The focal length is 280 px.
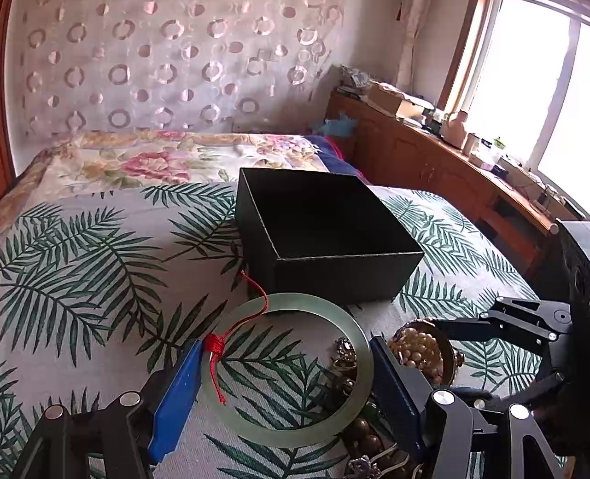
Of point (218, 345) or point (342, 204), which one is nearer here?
point (218, 345)

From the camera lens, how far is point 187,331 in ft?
0.583

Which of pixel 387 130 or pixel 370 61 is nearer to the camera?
pixel 387 130

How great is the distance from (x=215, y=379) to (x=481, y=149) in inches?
68.53

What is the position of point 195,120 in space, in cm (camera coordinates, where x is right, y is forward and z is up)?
(-71.4, 185.8, 88.9)

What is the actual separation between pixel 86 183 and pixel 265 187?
33.28 inches

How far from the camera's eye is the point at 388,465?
12.0 centimetres

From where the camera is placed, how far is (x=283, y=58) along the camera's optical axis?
70.40 inches

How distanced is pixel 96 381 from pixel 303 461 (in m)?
0.137

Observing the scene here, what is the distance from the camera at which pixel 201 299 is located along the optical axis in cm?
20.3

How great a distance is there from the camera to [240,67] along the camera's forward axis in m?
1.735

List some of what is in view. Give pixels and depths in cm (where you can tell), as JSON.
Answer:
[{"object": "leaf-print cloth", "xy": [79, 278], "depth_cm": 18.4}, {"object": "red cord", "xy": [257, 313]}, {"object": "pale green jade bangle", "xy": [287, 436]}, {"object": "cluttered wooden cabinet", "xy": [448, 158], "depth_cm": 132.9}]

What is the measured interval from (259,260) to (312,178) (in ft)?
0.405

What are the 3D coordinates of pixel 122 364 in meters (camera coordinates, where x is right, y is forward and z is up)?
(-0.111, 0.144, -0.077)

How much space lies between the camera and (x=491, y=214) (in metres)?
1.140

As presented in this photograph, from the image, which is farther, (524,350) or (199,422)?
(524,350)

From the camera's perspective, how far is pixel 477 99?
154.1 cm

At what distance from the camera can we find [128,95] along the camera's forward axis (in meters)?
1.503
